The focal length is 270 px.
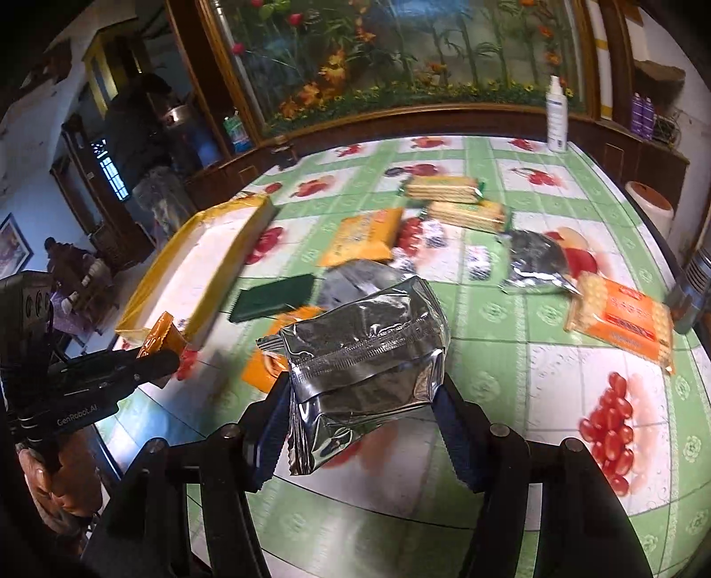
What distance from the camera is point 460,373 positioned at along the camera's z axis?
0.181 meters

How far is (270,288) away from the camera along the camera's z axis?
0.949 ft

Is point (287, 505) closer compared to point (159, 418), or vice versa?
point (287, 505)

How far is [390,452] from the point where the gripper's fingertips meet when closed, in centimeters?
6.7

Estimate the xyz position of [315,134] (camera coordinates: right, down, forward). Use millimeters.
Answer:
(-243, -896, 1229)

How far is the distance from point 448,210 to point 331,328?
0.780ft

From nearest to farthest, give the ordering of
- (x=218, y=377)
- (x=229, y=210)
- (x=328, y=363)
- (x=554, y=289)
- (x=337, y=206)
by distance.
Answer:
(x=328, y=363), (x=554, y=289), (x=218, y=377), (x=337, y=206), (x=229, y=210)

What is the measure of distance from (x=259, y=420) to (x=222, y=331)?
230 millimetres

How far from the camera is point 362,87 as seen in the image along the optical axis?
3.457 ft

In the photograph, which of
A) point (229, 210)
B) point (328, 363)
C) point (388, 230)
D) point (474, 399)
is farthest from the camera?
point (229, 210)

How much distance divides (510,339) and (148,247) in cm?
452.2

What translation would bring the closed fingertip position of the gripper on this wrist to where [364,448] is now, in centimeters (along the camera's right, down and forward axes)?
(0.0, 5.8, 3.3)

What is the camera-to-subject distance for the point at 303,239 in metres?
0.357

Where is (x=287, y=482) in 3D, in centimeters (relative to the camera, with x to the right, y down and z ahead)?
(-5.1, 12.3, 15.5)

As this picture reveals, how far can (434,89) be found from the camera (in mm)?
962

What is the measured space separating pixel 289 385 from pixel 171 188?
1627 mm

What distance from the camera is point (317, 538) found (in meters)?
0.125

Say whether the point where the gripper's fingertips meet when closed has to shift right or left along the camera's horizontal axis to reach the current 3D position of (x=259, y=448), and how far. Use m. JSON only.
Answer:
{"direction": "left", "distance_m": 0.031}

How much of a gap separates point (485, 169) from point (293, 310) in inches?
14.97

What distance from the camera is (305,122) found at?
3.985 feet

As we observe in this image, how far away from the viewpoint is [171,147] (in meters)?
1.204

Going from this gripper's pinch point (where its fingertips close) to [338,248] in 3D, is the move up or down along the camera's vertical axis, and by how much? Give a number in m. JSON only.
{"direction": "up", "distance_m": 0.095}

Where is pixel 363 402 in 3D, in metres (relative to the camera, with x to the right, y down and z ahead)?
(0.001, 0.038, 0.102)

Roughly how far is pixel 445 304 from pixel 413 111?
3.964ft

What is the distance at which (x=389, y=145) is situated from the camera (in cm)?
56.4

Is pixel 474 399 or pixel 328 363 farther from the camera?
pixel 474 399

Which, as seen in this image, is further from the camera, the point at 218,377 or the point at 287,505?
the point at 218,377
